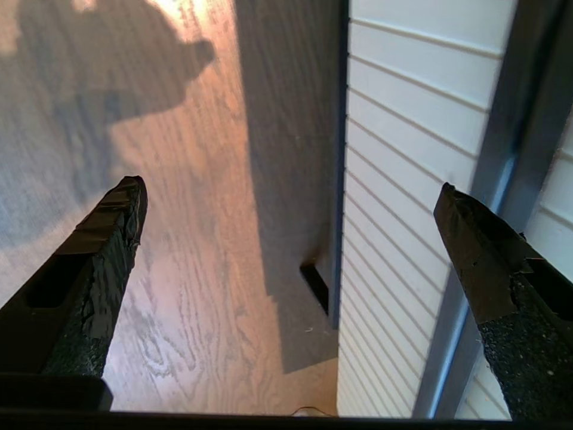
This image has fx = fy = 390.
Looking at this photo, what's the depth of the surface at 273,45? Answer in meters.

0.347 meters.

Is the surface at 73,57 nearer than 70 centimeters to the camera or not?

Yes.

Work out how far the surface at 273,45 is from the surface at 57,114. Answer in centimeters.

19.8 centimeters.

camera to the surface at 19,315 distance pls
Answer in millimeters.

69 millimeters.

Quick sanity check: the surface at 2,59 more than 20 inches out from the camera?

No.

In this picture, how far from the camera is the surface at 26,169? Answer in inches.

12.8 inches.

